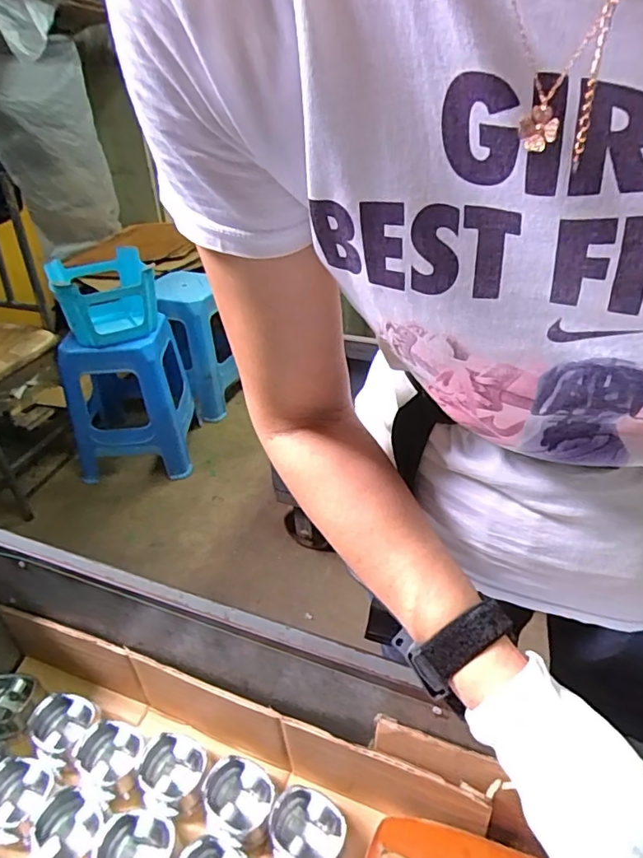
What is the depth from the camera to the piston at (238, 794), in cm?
56.1
